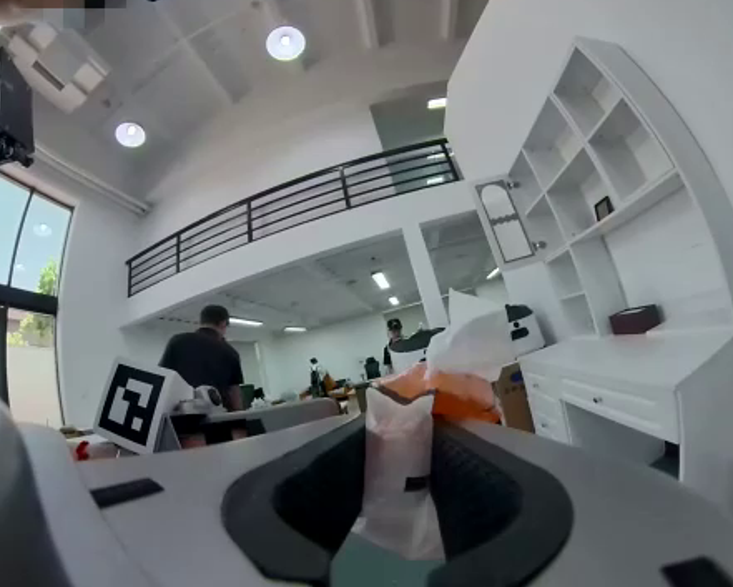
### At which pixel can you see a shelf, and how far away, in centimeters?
(592, 178), 93 centimetres

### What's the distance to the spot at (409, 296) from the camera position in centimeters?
645

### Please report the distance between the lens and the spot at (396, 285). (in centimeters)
562

